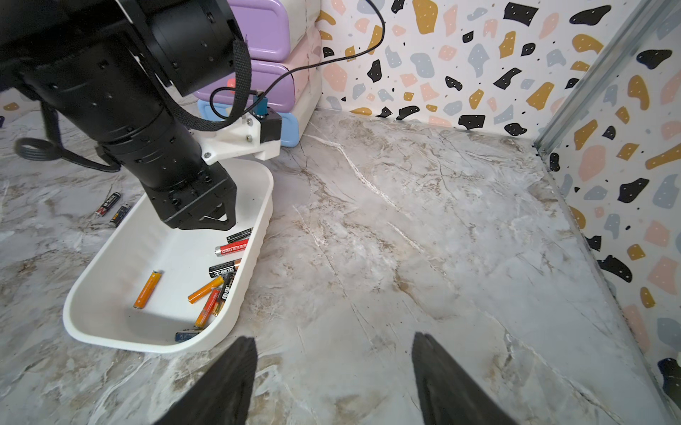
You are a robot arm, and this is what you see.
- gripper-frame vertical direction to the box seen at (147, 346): Down.
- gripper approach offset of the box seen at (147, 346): 7.7 centimetres.
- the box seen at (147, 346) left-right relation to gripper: Left.
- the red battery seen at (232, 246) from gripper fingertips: 27.9 centimetres.
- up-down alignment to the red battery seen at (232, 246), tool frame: 10.2 centimetres down.
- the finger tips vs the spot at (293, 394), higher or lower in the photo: Higher.
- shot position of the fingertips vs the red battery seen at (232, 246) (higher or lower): Lower.
